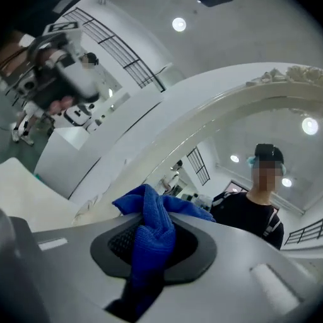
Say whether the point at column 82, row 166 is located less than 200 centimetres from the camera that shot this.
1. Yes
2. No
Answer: 1. Yes
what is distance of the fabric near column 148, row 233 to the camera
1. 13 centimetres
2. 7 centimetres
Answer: 2. 7 centimetres
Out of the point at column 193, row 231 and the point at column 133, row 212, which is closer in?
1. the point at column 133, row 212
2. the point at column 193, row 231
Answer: 2. the point at column 193, row 231
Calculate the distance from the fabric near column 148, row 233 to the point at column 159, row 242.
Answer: 1 centimetre
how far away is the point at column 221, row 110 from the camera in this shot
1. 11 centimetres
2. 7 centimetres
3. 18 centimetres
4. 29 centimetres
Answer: 3. 18 centimetres
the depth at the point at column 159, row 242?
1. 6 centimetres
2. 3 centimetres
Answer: 1. 6 centimetres
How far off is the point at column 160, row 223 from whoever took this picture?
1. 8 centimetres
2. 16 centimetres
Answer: 1. 8 centimetres
